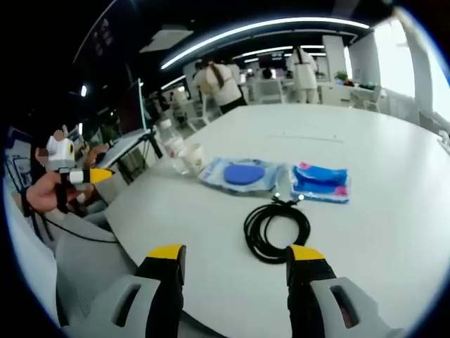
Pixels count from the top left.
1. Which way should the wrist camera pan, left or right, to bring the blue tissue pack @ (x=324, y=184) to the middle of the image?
Right
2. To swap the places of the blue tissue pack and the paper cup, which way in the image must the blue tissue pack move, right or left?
Left
